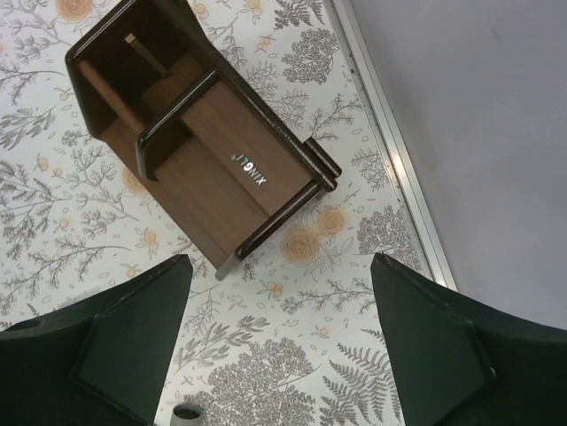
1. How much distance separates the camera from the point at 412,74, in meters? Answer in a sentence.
Seen from the camera, the point at 412,74 lies at a depth of 0.324 meters.
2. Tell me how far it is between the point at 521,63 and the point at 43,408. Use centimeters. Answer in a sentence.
The direct distance between the point at 521,63 and the point at 43,408 works out to 26.5 centimeters.
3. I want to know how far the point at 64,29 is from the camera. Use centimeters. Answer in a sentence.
The z-distance from the camera to the point at 64,29 is 37.2 centimeters.
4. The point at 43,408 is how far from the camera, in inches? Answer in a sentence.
The range from the camera to the point at 43,408 is 2.5 inches.
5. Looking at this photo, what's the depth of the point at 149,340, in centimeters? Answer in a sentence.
The camera is separated from the point at 149,340 by 10.3 centimeters.
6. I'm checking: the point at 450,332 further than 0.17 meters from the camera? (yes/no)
no
